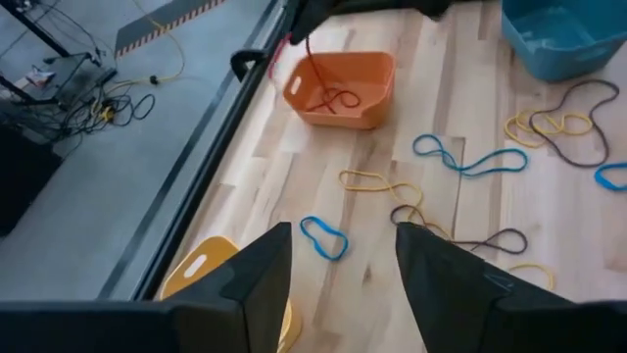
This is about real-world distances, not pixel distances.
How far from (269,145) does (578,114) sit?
40.7 centimetres

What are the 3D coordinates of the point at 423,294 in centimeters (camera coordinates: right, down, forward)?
(2.9, 3.1, 8.5)

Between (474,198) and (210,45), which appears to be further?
(210,45)

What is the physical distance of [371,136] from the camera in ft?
1.48

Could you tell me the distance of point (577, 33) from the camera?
0.43 meters

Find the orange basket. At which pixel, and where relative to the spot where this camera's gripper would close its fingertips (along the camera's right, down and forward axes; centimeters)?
(342, 88), offset (3.2, -16.5, 40.1)

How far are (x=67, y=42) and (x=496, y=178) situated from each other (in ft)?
13.56

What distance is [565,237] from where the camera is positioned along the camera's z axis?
31.5 cm

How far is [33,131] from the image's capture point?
2318mm

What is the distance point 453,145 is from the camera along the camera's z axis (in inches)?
15.91

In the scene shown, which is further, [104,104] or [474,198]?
[104,104]

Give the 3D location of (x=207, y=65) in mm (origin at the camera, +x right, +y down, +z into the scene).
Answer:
(-792, -829, 2295)

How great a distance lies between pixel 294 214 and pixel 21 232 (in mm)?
2448

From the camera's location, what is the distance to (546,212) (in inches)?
13.06

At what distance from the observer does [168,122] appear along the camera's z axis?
2096 mm

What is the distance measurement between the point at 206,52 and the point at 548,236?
254.8 centimetres

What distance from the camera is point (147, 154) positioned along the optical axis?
2.00m

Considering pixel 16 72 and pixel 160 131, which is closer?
pixel 160 131
